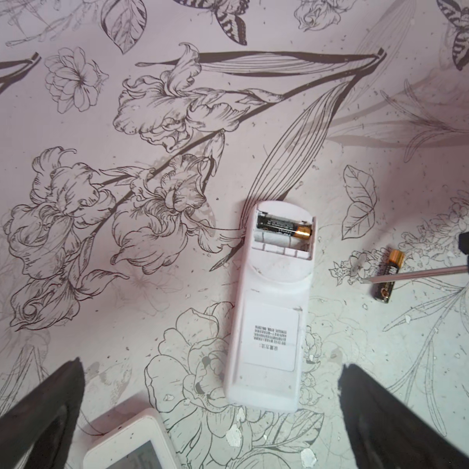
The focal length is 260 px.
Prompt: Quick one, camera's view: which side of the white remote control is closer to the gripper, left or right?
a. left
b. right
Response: a

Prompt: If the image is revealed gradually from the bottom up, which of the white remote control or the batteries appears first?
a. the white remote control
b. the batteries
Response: a

